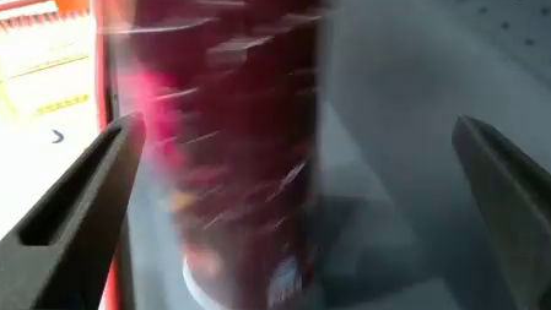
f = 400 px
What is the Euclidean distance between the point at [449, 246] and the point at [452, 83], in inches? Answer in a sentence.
A string stretched from the point at [449, 246] to the point at [452, 83] would measure 5.0 inches.
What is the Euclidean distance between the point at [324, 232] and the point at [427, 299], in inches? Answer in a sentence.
A string stretched from the point at [324, 232] to the point at [427, 299] would measure 2.2 inches.
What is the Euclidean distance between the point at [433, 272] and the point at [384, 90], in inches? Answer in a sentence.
A string stretched from the point at [433, 272] to the point at [384, 90] would measure 5.2 inches.
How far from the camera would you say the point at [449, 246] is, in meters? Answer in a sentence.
The point at [449, 246] has a depth from the camera of 0.205 meters.
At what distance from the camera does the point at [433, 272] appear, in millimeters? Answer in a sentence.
Along the camera's viewing axis, the point at [433, 272] is 197 millimeters out.
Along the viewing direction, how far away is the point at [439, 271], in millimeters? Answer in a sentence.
Relative to the camera, the point at [439, 271] sits at a depth of 197 millimeters.
